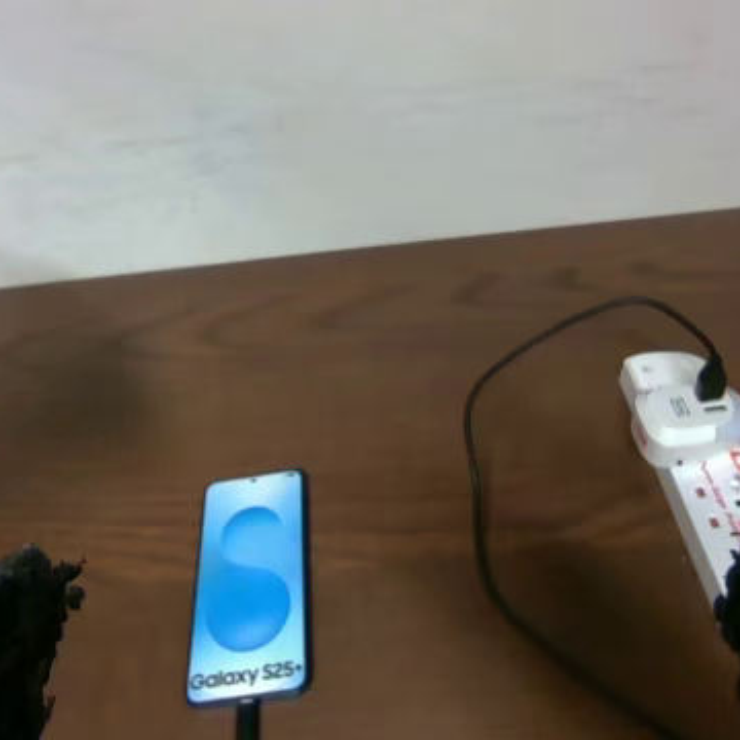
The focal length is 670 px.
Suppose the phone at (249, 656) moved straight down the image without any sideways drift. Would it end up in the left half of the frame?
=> yes
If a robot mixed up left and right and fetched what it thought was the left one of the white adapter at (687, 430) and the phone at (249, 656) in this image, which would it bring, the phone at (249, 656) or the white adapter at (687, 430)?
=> the white adapter
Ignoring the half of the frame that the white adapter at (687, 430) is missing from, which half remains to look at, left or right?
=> right
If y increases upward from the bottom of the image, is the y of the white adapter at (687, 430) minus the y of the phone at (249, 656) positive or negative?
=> positive
